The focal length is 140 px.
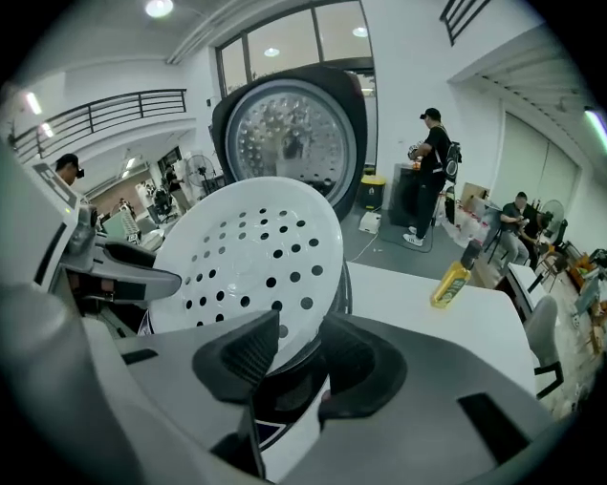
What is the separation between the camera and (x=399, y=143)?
1.87 m

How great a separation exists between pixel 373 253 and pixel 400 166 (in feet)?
4.25

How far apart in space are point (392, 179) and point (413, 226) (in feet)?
3.23

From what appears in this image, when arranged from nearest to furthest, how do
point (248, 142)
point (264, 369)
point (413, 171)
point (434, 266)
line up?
point (264, 369)
point (248, 142)
point (434, 266)
point (413, 171)

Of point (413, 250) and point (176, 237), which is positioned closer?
point (176, 237)

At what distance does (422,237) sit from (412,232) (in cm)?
24.4

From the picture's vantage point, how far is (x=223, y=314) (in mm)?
136

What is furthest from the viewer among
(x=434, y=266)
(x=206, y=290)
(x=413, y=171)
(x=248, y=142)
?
(x=413, y=171)

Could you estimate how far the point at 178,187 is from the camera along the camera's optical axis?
334.9 cm

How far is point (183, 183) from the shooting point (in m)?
3.39

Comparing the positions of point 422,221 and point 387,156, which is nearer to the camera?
point 422,221

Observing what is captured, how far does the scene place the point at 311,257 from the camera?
0.434 ft

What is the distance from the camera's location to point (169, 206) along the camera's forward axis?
11.578 feet

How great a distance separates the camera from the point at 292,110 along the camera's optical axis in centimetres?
15.8

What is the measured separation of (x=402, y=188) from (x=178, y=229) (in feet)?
7.38

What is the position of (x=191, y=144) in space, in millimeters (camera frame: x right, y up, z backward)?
(-3360, 2945, -3158)

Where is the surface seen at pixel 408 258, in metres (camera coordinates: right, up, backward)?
(1.212, -0.186, -1.455)

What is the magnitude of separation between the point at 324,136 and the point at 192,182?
5.04 m

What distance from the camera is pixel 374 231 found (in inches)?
72.95

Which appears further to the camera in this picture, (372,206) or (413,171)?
(372,206)

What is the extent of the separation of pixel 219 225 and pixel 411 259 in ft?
6.12

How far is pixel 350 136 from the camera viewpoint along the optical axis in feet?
0.51

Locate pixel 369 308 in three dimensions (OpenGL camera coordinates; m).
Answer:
(0.174, -0.175, -0.344)
